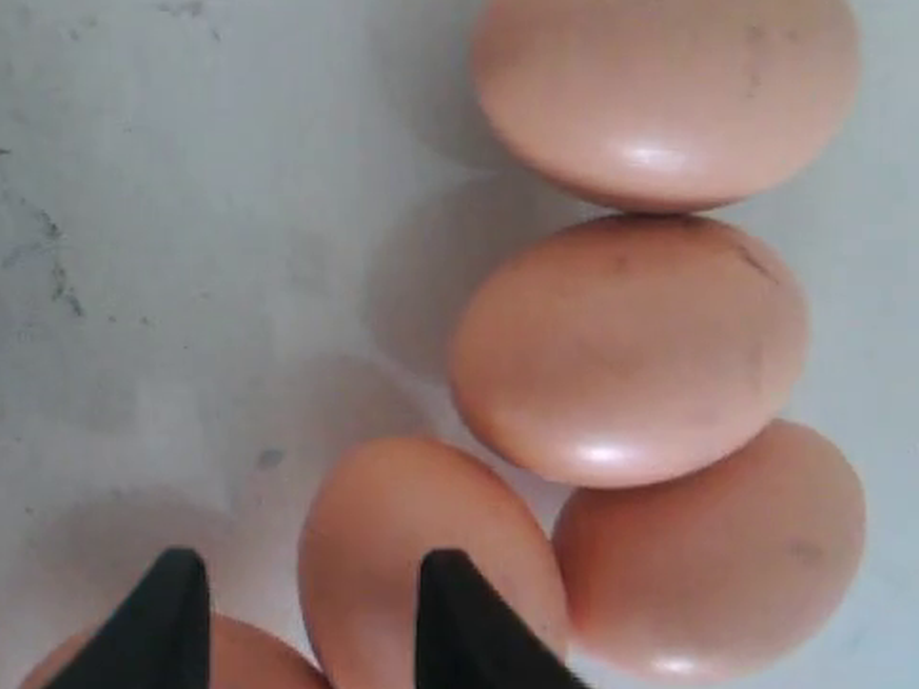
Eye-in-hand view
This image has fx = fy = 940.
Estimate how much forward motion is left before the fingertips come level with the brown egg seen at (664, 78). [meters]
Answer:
It's 0.019 meters.
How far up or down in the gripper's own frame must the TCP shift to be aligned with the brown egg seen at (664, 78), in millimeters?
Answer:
You'd move 65 millimeters up.
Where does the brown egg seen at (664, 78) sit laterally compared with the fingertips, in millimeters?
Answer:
About 42 millimeters right, I think.
